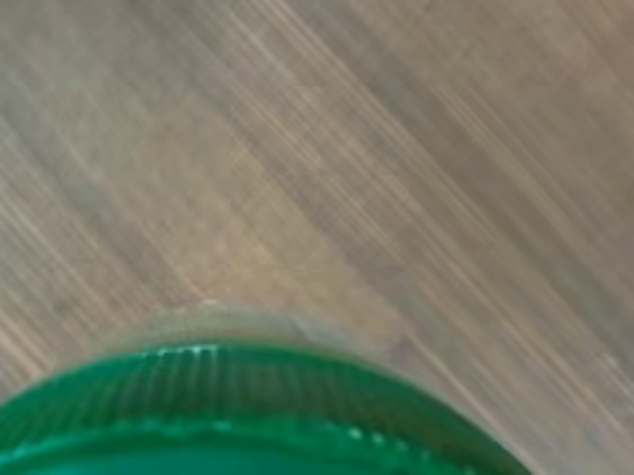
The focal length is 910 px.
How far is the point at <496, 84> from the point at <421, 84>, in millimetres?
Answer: 26 mm
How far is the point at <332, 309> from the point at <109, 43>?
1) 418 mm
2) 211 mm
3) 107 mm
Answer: 3) 107 mm
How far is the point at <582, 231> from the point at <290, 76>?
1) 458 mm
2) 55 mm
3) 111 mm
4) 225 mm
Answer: 3) 111 mm
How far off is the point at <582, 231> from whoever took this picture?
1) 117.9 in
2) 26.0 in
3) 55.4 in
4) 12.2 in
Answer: 4) 12.2 in
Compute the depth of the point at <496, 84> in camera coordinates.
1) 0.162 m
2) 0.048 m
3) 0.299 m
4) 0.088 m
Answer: 3) 0.299 m
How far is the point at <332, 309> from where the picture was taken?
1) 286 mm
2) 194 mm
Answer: 1) 286 mm
